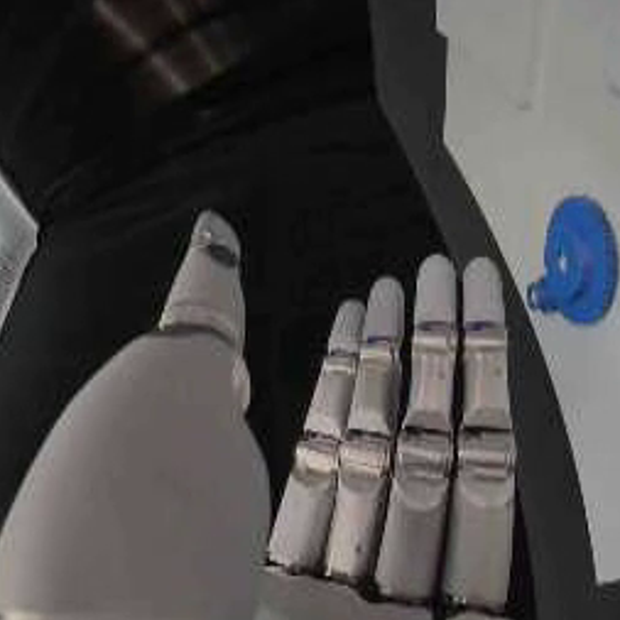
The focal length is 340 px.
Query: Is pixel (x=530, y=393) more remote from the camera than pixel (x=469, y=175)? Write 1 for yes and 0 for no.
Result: 0
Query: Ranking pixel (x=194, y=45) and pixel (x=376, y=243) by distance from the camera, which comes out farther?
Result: pixel (x=194, y=45)
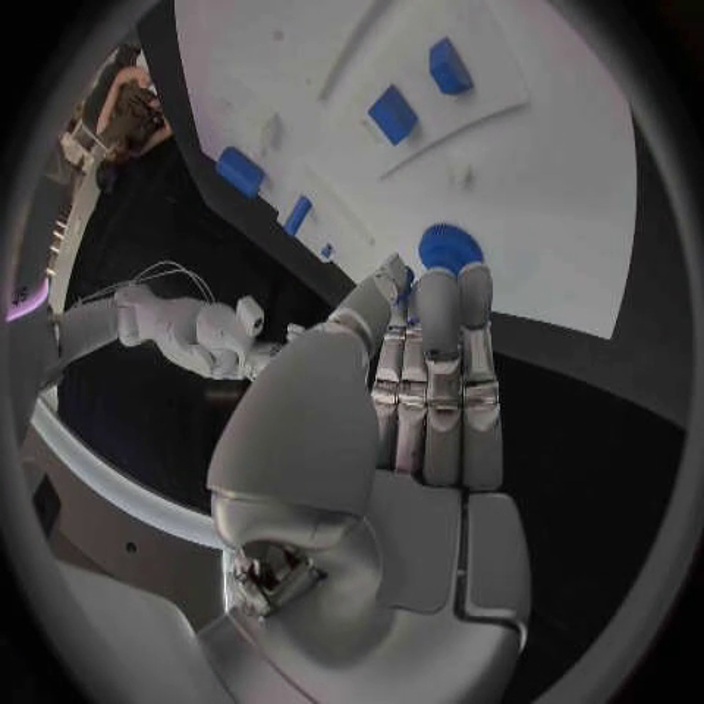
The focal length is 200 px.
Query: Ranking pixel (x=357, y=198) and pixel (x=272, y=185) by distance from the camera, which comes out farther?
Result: pixel (x=272, y=185)
